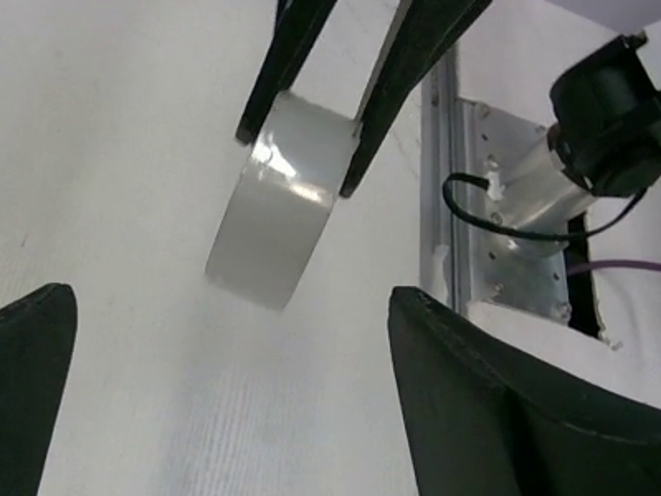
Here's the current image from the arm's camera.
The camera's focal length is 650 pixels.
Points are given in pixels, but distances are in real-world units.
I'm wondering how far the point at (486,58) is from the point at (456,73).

About 50 mm apart.

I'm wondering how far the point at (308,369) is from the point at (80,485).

About 154 mm apart.

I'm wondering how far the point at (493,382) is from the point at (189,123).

About 407 mm apart.

